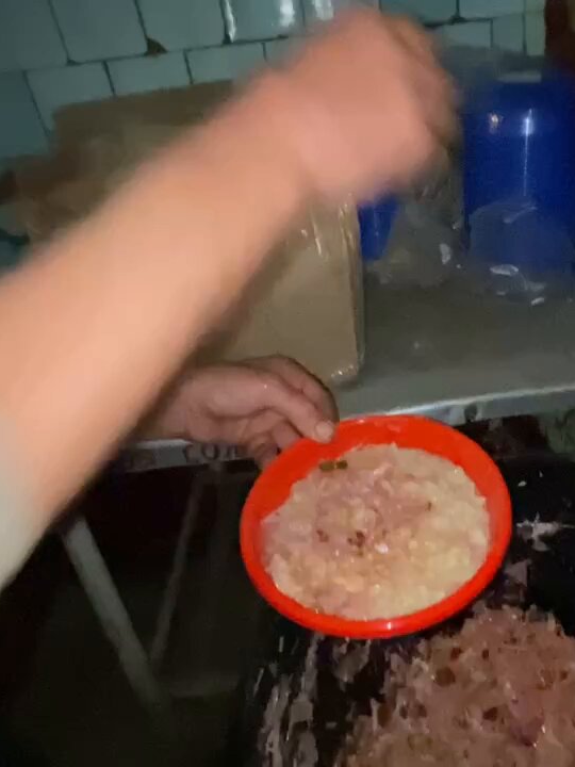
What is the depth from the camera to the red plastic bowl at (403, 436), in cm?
62.4
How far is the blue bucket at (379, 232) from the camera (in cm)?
89.1
